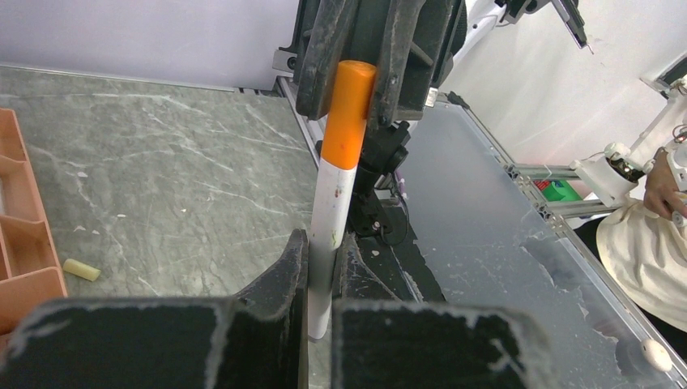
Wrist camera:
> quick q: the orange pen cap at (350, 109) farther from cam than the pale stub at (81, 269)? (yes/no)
No.
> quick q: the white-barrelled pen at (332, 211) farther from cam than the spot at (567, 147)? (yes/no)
No.
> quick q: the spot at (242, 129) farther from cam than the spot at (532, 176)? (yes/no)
No.
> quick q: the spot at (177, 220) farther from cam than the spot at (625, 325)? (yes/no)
No.
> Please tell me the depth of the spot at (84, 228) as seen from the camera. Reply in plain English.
Roughly 376 millimetres.
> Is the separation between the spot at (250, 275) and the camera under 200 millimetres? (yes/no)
No.
